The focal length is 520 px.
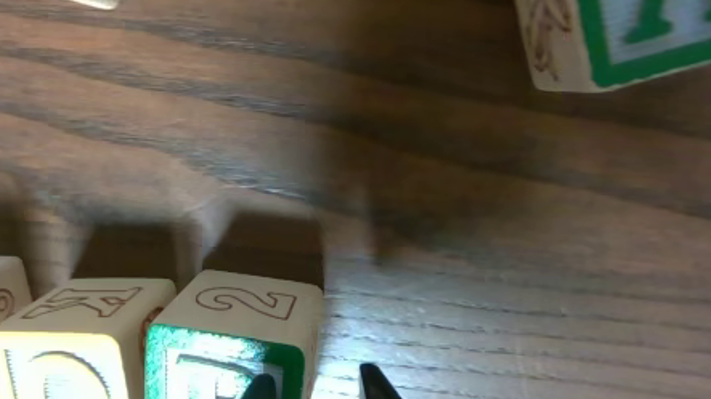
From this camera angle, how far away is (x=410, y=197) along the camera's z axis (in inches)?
4.51

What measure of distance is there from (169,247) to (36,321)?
0.108ft

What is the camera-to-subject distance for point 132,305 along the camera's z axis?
105 millimetres

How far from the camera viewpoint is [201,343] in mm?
93

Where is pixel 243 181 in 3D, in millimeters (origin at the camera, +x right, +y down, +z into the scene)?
(-26, -4, 116)

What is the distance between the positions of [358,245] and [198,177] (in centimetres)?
4.0

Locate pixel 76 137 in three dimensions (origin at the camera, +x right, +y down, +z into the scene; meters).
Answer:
(-0.065, -0.015, 0.116)

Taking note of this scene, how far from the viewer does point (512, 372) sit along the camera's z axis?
122 millimetres

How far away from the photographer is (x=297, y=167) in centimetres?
11.5

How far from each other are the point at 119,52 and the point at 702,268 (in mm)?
132

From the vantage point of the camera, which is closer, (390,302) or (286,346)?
(286,346)

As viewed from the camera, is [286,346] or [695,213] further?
[695,213]

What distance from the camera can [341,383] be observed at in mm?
125

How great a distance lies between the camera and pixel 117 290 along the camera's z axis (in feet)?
0.370

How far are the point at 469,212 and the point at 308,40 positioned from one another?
50 millimetres

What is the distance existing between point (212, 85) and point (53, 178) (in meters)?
0.046

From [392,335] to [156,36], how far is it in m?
0.085

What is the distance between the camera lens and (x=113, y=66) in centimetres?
11.2

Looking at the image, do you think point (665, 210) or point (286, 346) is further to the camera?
point (665, 210)

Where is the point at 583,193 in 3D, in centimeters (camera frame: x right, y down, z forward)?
(4.6, -0.1, 11.3)

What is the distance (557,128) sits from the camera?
11.0 cm
